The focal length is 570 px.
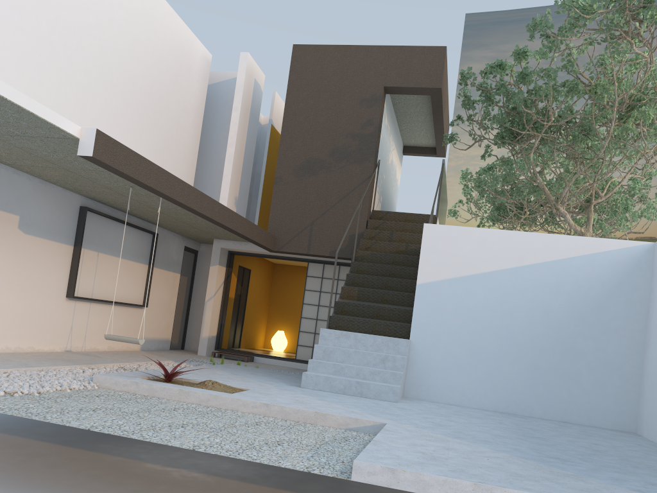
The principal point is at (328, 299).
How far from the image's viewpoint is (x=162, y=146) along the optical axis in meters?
9.73

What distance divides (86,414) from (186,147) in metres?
7.44

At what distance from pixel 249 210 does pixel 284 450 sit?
35.0ft

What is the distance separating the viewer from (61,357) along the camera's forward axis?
7.17m

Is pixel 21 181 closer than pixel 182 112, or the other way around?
pixel 21 181

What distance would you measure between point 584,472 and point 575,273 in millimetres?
3614

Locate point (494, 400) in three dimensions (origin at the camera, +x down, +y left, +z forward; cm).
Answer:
(123, -204, 695)

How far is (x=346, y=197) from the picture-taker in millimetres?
9781

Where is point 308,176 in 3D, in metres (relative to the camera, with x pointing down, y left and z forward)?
(-2.18, 0.36, 9.97)

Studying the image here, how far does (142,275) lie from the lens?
9550 millimetres

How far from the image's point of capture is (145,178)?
5.90m

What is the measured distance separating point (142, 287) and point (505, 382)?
608 cm

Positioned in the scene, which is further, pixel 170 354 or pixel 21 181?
pixel 170 354

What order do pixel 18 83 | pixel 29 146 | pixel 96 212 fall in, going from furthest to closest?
1. pixel 96 212
2. pixel 18 83
3. pixel 29 146

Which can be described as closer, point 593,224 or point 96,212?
point 96,212

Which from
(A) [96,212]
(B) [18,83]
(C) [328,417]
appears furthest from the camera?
(A) [96,212]

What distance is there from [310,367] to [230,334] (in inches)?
195

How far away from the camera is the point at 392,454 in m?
3.58

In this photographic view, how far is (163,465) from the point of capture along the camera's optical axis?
537 centimetres

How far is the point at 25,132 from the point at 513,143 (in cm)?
706

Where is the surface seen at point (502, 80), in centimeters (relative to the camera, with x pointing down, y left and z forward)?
(-358, -283, 925)

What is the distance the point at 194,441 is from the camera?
3.70 m

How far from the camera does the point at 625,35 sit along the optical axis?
6530 mm
